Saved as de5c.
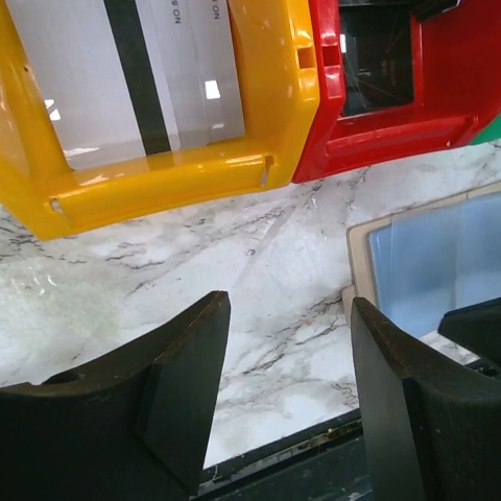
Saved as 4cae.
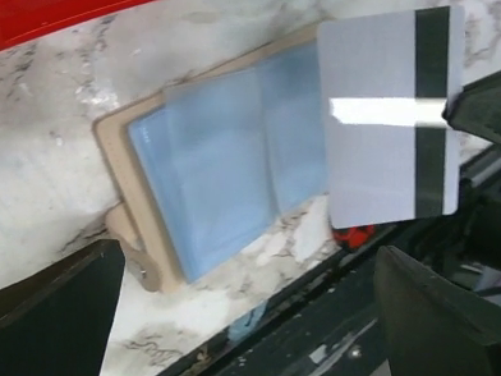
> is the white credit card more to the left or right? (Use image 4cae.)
right
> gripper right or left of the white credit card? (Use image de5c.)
right
